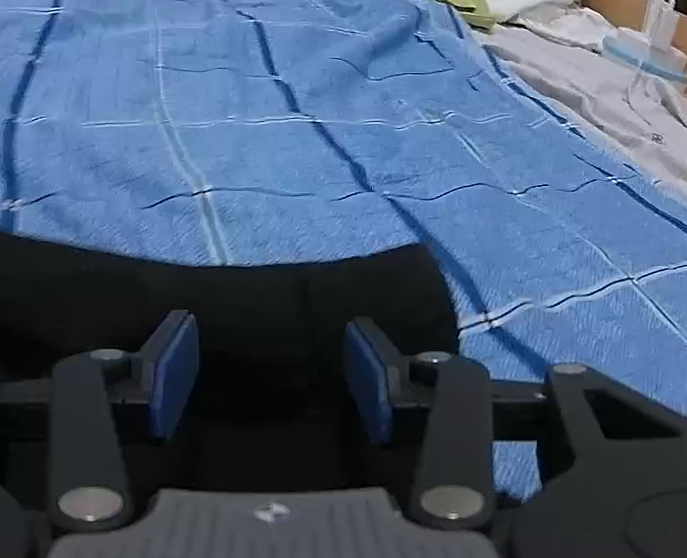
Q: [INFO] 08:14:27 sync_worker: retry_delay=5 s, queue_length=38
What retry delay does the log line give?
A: 5 s
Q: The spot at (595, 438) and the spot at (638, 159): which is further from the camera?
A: The spot at (638, 159)
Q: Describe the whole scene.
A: A black gripper with blue pads on its two fingers fills the bottom of the view, with something black just beyond it. A blue cloth with dark and pale lines covers most of the surface. At the upper right there is pale, wrinkled fabric and part of a light-coloured object with a blue band.
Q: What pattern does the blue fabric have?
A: It has a checked pattern of dark blue and pale lines crossing each other.
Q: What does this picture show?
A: A dark gripper with two blue-padded fingers is held over a black item lying on a blue checked cloth.
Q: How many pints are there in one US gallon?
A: 8 pints
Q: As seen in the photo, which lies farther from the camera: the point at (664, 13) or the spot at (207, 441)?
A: The point at (664, 13)
